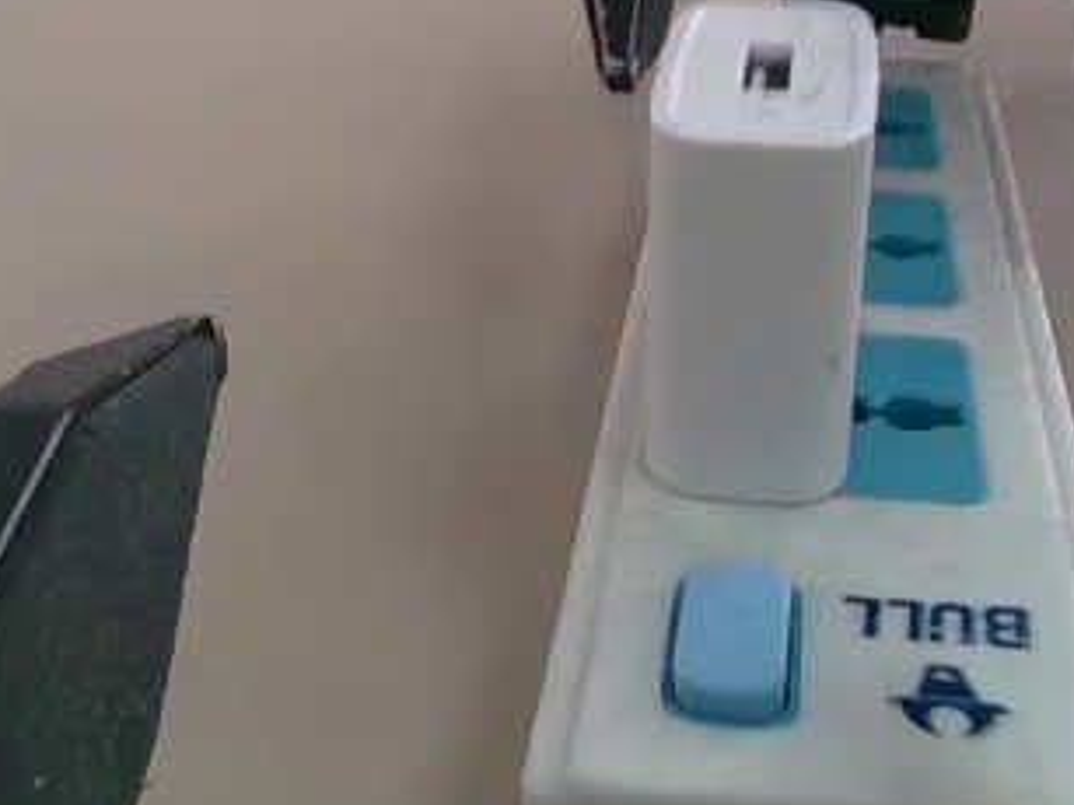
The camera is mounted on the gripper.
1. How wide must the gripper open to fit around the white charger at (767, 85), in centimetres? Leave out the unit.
2.3
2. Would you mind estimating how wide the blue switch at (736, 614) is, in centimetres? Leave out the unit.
1.3
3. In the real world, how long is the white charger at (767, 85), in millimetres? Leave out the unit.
60
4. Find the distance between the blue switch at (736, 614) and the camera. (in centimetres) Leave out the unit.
14.2
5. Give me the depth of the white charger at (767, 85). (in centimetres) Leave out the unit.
15.4
